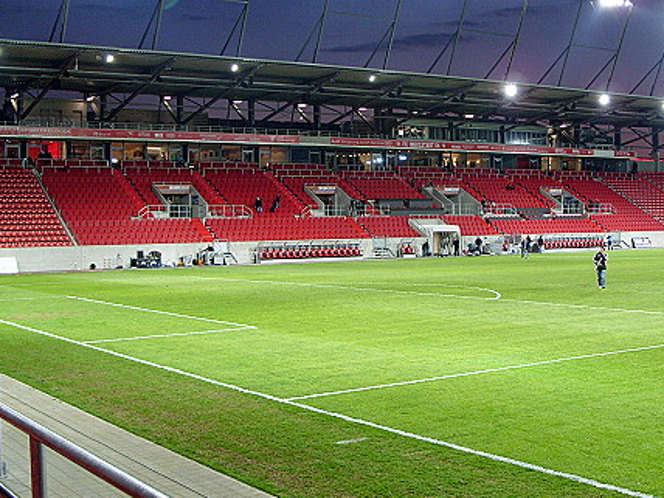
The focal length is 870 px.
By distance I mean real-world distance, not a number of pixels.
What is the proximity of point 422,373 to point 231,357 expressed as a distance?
4116 millimetres

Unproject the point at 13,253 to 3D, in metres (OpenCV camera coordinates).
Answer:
(-17.01, 0.23, 47.60)

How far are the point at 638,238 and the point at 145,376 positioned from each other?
62115 millimetres

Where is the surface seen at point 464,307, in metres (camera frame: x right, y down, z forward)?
(3.88, 1.72, 25.45)

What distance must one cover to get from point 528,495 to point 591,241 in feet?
208

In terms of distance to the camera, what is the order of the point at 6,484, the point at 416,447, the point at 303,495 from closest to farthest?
the point at 6,484 < the point at 303,495 < the point at 416,447

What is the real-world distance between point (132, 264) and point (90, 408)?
38710mm

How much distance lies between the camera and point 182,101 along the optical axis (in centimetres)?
6532

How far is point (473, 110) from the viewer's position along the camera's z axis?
243 feet

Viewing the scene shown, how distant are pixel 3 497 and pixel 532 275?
35912 mm

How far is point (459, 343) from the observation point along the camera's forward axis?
60.1ft

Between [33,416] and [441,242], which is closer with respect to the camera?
[33,416]

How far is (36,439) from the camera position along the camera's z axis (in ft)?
13.2

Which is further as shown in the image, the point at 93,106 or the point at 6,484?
the point at 93,106

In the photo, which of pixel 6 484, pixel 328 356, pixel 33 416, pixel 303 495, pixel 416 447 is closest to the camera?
pixel 6 484

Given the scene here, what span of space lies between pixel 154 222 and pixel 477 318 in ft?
117

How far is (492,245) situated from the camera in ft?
206

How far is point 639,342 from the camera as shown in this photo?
705 inches

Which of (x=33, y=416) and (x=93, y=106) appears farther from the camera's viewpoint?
(x=93, y=106)

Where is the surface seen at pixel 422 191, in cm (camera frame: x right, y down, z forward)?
(753, -476, 7203)

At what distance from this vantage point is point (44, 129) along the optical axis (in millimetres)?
58323

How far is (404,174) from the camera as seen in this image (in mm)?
74667

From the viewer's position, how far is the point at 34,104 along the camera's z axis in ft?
192
